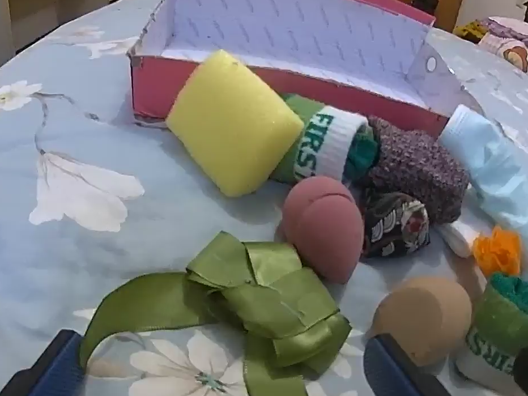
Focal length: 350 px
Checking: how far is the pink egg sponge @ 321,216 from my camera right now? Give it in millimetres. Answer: Depth: 150 millimetres.
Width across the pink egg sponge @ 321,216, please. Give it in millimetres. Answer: I'd estimate 45 millimetres.
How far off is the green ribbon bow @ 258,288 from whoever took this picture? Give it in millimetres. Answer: Roughly 141 millimetres from the viewpoint.
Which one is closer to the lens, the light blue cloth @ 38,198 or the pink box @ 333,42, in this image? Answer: The light blue cloth, I think.
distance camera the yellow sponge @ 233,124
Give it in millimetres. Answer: Its depth is about 171 millimetres.
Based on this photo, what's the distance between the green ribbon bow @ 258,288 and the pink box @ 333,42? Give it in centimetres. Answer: About 31.1 centimetres.
